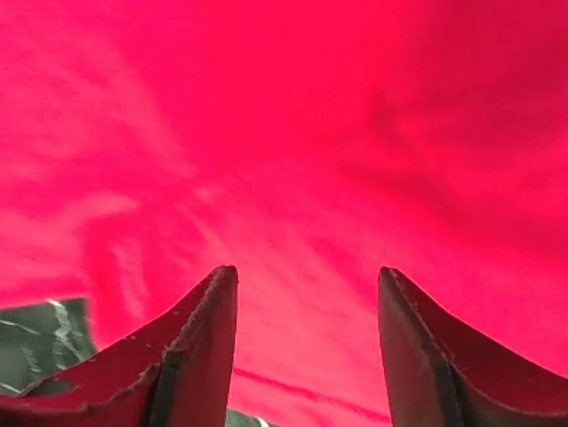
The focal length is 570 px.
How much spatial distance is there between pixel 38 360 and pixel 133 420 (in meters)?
0.220

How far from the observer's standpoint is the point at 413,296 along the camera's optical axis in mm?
122

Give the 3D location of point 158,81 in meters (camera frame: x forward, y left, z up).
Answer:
(0.178, 0.038, 0.041)

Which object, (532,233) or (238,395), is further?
(238,395)

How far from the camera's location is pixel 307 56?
0.162m

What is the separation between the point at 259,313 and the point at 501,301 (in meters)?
0.086

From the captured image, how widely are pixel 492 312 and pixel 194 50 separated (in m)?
0.128

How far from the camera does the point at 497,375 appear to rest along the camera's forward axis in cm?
7.9

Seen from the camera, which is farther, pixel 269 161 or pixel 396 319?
pixel 269 161

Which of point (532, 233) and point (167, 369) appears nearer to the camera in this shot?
point (167, 369)

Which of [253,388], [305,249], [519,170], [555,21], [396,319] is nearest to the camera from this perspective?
[396,319]

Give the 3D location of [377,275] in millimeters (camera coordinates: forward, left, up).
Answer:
(193, -32, -21)

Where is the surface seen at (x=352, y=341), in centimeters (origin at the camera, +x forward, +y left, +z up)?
(21.0, -2.5, -4.7)

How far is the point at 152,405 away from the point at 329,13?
0.117 metres

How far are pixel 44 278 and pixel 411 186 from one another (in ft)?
0.496

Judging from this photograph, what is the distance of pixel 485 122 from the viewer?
0.521 ft

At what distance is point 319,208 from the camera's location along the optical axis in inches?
7.30

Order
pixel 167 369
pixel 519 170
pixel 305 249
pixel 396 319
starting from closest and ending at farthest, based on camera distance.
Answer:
pixel 167 369, pixel 396 319, pixel 519 170, pixel 305 249

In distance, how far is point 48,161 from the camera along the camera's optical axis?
203 millimetres

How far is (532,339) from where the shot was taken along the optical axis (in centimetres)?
19.1

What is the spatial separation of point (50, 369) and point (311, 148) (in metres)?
0.169

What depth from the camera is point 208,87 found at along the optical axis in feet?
0.573

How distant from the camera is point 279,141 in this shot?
0.177m
